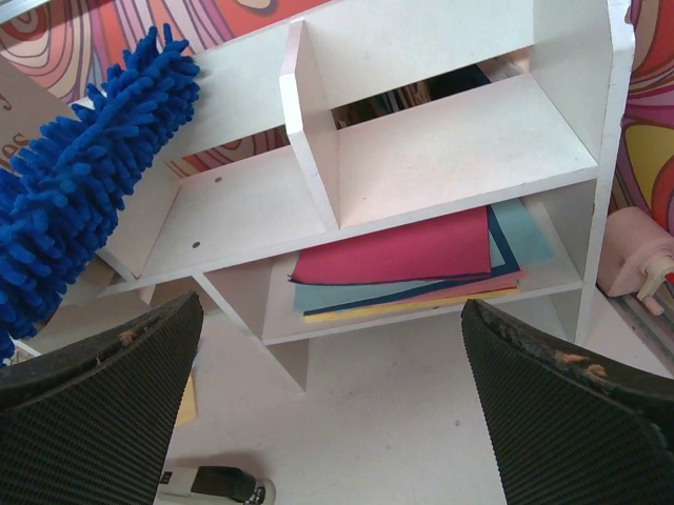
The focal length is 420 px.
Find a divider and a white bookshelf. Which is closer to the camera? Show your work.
Divider: pixel (310, 123), depth ≈ 27.9 cm
White bookshelf: pixel (532, 136), depth ≈ 31.5 cm
Compare the depths: 27.9 < 31.5
Closer to the camera: divider
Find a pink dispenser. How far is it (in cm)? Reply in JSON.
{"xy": [637, 251], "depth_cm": 43.0}
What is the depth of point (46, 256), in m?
0.244
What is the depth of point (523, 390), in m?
0.102
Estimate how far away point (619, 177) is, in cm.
48.5
